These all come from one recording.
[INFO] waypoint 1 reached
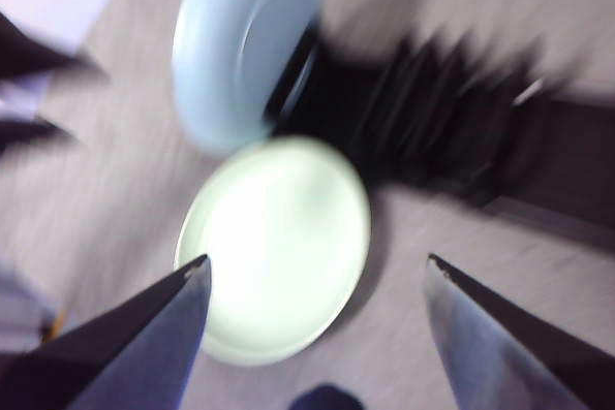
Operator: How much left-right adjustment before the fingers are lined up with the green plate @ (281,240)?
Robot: 3.4 centimeters left.
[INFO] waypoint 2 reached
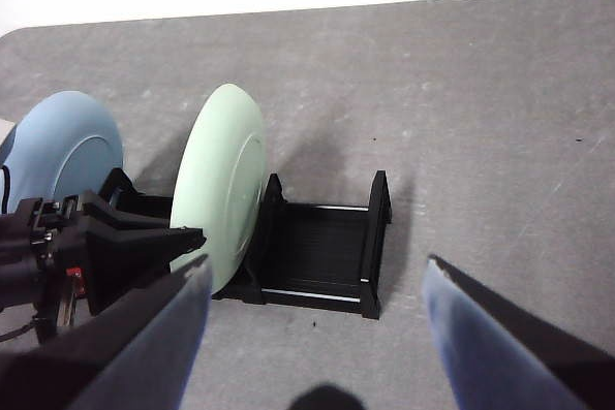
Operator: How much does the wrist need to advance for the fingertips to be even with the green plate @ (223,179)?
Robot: Approximately 22.0 centimeters.
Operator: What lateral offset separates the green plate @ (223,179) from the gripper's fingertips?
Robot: 7.3 centimeters left.
